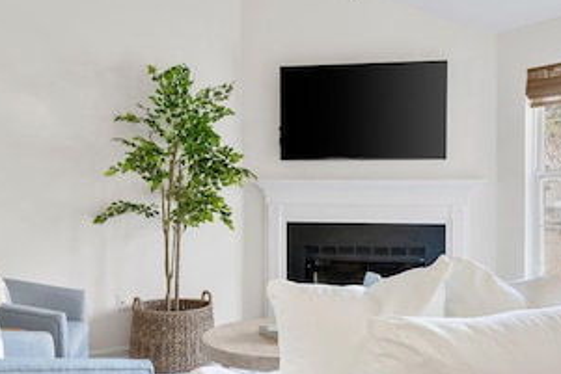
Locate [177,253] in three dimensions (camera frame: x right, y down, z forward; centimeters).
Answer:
(-67, 45, 436)

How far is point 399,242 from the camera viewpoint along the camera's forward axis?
4911 mm

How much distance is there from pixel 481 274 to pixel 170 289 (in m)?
3.12

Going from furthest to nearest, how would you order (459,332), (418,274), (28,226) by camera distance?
(28,226)
(418,274)
(459,332)

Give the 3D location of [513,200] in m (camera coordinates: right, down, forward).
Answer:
(1.76, 0.10, 4.73)

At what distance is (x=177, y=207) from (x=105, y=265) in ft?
2.24

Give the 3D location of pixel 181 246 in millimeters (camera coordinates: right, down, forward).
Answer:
(-702, 440, 4782)

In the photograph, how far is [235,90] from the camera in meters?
5.16

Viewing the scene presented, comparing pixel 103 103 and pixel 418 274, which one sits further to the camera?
pixel 103 103

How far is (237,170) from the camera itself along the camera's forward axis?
438 centimetres

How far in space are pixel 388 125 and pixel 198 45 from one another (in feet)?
4.99

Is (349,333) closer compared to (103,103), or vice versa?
(349,333)

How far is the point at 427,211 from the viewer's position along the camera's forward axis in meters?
4.82

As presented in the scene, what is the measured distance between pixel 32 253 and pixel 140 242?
0.72 metres

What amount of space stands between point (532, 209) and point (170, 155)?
2.62 metres

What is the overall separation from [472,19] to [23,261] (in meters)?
3.51

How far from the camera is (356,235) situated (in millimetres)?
4970

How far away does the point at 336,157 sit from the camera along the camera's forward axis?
5.00m

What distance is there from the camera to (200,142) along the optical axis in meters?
4.24

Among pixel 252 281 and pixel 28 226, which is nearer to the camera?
pixel 28 226

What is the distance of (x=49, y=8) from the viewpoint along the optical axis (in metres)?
4.36

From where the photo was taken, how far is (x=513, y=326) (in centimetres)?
135

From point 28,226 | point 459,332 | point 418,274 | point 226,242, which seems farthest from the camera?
point 226,242
